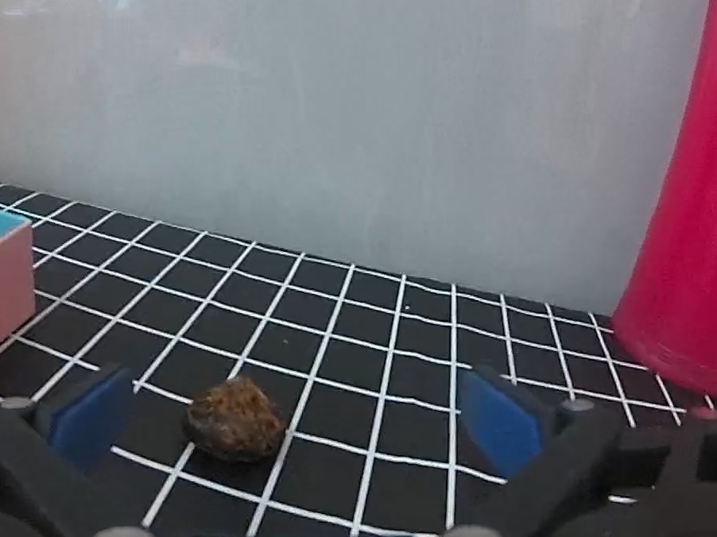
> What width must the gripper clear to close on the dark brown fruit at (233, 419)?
About 3.9 cm
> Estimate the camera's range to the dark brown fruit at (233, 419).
About 24.2 cm
